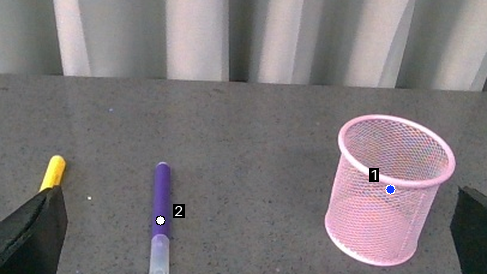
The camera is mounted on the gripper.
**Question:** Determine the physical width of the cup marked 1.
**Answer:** about 7.5 centimeters

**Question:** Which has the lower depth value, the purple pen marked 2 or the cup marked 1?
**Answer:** the cup

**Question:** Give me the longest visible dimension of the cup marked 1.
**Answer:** about 12.4 centimeters

